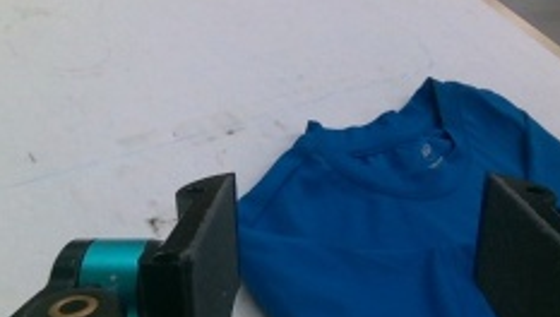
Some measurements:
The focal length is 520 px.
real distance the spot at pixel column 70, row 294 to the collar at column 426, row 150: 27 cm
depth to the spot at pixel column 380, row 183: 28 cm
the collar at column 426, row 150 depth from viewpoint: 32 cm
the spot at pixel column 58, row 186 or the spot at pixel column 68, row 30 farther away: the spot at pixel column 68, row 30
distance camera to the spot at pixel column 272, row 102: 31 cm
